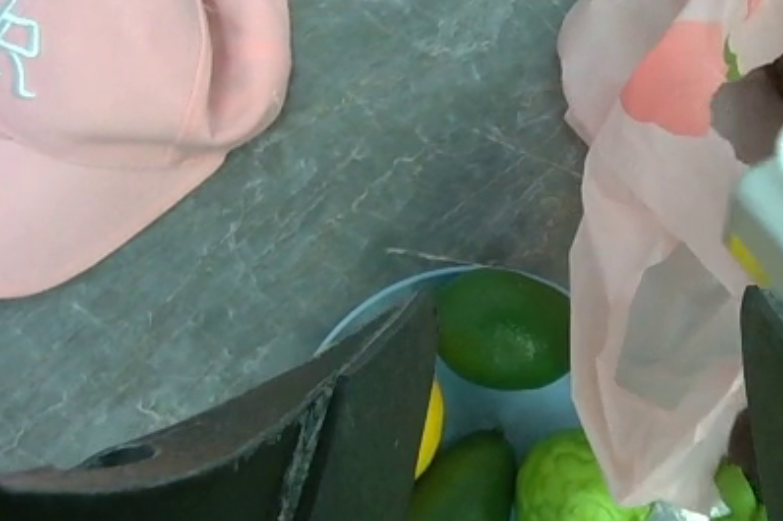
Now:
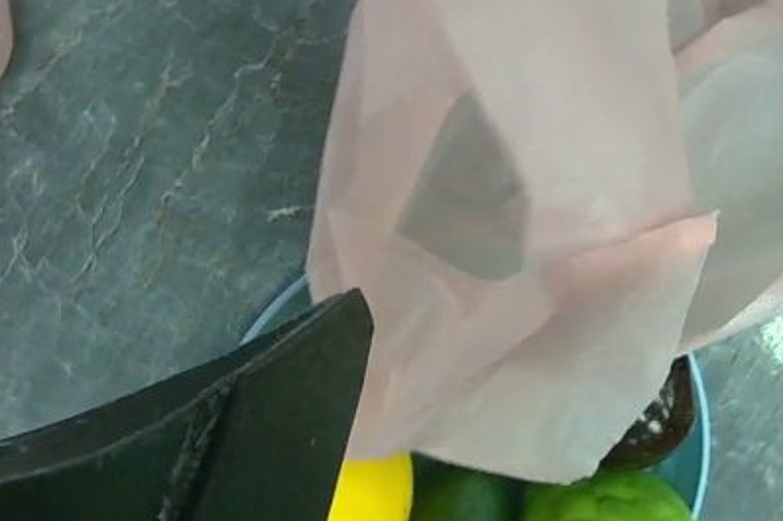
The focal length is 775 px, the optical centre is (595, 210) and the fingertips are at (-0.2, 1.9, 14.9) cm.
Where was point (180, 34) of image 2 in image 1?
[370, 131]
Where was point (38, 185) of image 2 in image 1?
[258, 196]
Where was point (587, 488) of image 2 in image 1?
[571, 433]
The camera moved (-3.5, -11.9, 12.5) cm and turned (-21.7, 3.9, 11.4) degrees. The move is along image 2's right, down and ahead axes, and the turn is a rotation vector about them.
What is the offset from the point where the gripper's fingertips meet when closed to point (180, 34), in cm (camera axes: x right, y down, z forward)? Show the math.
In image 1: (370, 131)
Lens distortion: small
Without the rotation = (370, 131) rotated by (21.7, -3.9, -11.4) degrees = (238, -136)
Parallax in y = -136 − 34 = -170 px
Pixels from centre = -136 − 210 = -346 px
Depth = (focal length × move down − pixels from centre × move ahead) ÷ parallax = (775 × (-11.9) − (-346) × 12.5) ÷ (-170) = (-9222.5 − (-4325)) ÷ (-170) = -4897.5 ÷ (-170) = 28.8 cm
Right of the camera ≈ -15.6 cm
Down from the camera ≈ -6.6 cm
Offset = (right, down, depth) − fingertips = (-15.6, -6.6, 28.8) − (-0.2, 1.9, 14.9) = (-15.4, -8.5, 13.9) cm
Between the fingers? no
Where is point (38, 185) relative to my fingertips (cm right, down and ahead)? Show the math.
In image 1: (258, 196)
Lens distortion: small
Without the rotation = (258, 196) rotated by (21.7, -3.9, -11.4) degrees = (141, -35)
Parallax in y = -35 − 185 = -220 px
Pixels from centre = -35 − 210 = -245 px
Depth = (focal length × move down − pixels from centre × move ahead) ÷ parallax = (775 × (-11.9) − (-245) × 12.5) ÷ (-220) = (-9222.5 − (-3062.5)) ÷ (-220) = -6160 ÷ (-220) = 28.0 cm
Right of the camera ≈ -20.5 cm
Down from the camera ≈ -0.9 cm
Offset = (right, down, depth) − fingertips = (-20.5, -0.9, 28.0) − (-0.2, 1.9, 14.9) = (-20.3, -2.8, 13.1) cm
Between the fingers? no
